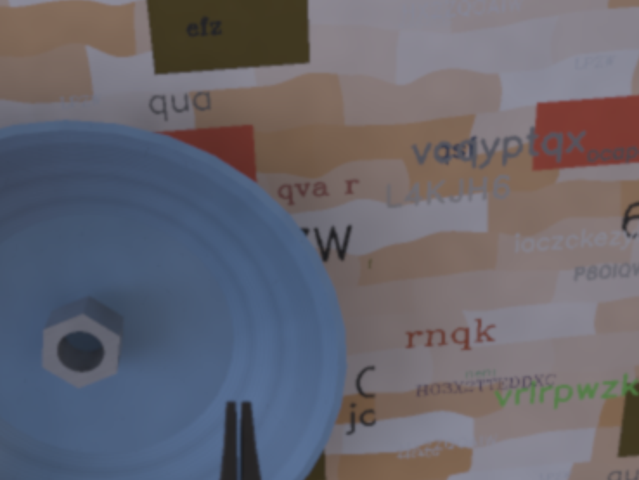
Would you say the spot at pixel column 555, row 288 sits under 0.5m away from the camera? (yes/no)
yes
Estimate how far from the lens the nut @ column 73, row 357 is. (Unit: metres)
0.257m
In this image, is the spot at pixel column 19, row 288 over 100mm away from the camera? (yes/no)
yes
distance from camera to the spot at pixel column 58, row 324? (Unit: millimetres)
243mm
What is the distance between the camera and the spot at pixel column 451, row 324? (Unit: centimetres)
28.4cm
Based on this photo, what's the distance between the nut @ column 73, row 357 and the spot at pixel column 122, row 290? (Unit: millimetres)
30mm
